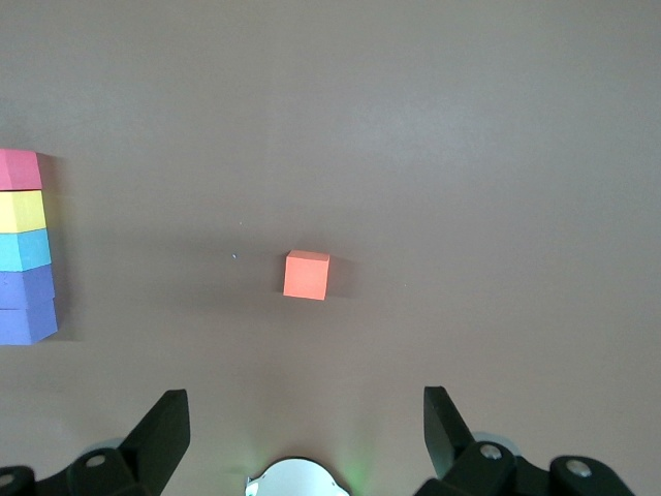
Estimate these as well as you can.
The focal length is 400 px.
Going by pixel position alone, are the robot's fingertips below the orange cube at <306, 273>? yes
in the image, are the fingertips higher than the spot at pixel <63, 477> yes
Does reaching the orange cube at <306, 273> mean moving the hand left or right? left
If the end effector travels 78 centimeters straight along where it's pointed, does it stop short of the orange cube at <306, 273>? no
